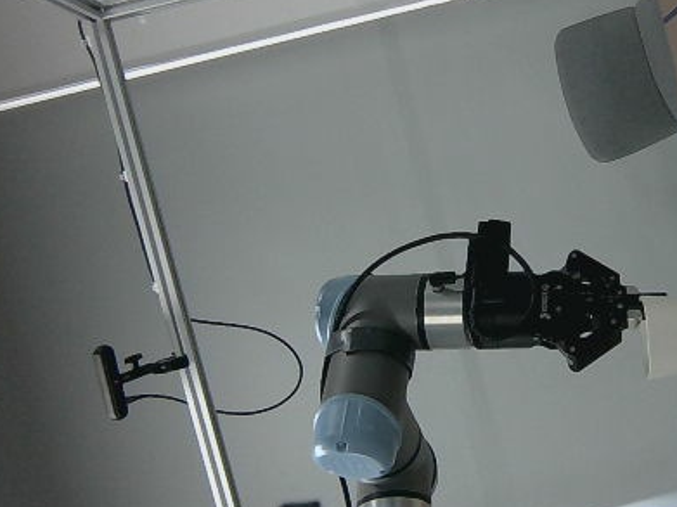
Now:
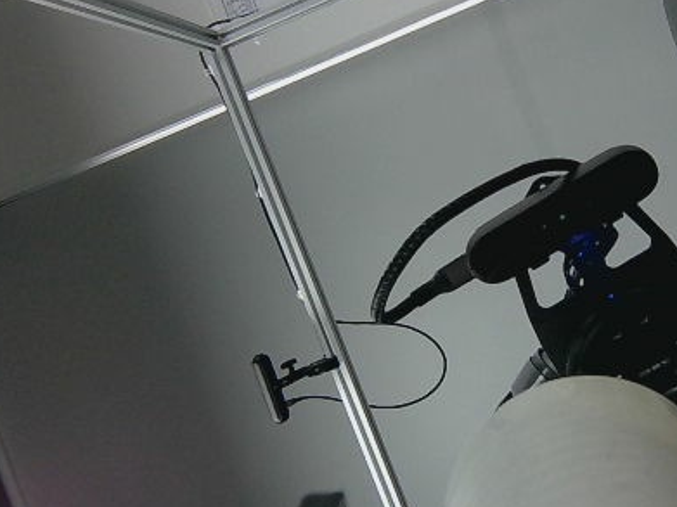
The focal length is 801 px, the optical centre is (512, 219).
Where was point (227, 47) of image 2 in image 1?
[110, 21]
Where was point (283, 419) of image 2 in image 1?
[120, 416]
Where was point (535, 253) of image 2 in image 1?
moved
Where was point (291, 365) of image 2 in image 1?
[136, 361]
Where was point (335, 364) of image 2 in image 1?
[184, 363]
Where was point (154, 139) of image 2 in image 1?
[7, 107]
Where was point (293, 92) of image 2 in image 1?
[169, 79]
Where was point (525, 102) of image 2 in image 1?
[410, 123]
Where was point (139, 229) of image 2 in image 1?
out of view
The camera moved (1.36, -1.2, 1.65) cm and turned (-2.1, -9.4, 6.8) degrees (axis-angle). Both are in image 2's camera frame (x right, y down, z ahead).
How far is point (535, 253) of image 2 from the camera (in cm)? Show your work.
In image 1: it moved, so can't triangulate
Depth by eye ≈ 32.7 cm
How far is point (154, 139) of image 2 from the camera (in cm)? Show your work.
In image 1: (7, 107)
Lens distortion: small
With the camera's turn undone = (7, 107) rotated by (2.1, 9.4, -6.8) degrees = (163, 136)
Shift in x = 163 − 154 = 9 px, too small to triangulate
Depth by eye ≈ 252.6 cm
